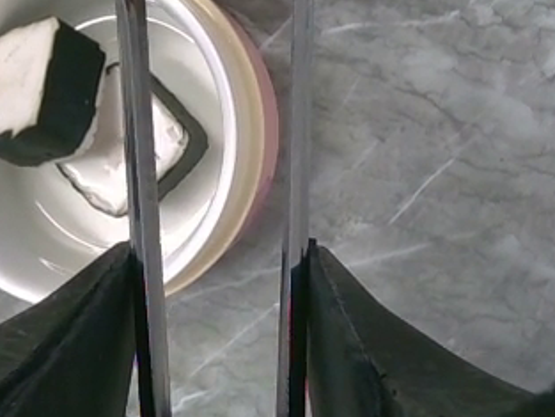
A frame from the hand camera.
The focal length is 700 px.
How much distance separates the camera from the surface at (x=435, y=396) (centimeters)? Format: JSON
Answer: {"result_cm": 7.3}
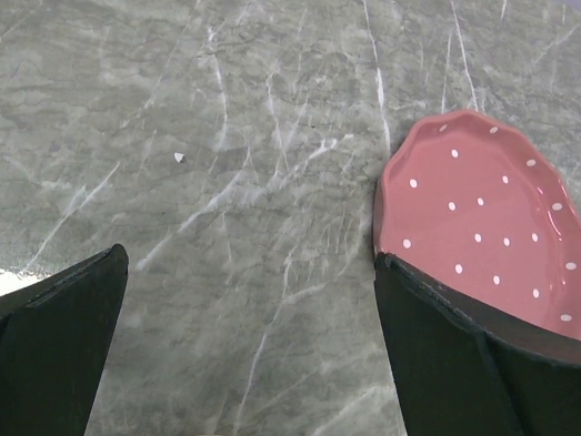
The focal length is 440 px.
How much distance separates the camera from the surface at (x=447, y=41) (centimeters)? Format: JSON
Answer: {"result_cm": 37.3}
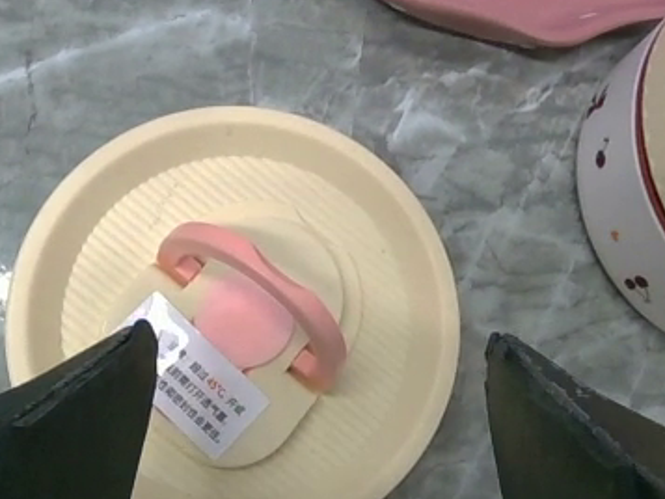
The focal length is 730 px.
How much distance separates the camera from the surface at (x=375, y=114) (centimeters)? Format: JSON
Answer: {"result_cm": 22.8}
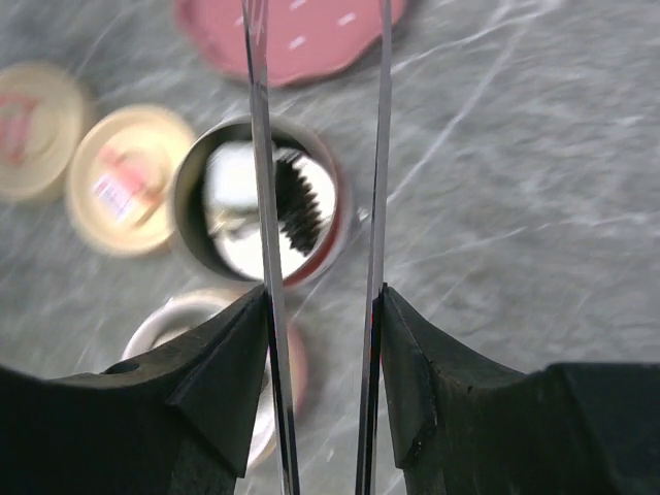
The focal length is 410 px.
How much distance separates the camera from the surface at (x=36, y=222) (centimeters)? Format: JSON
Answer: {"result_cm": 34.6}
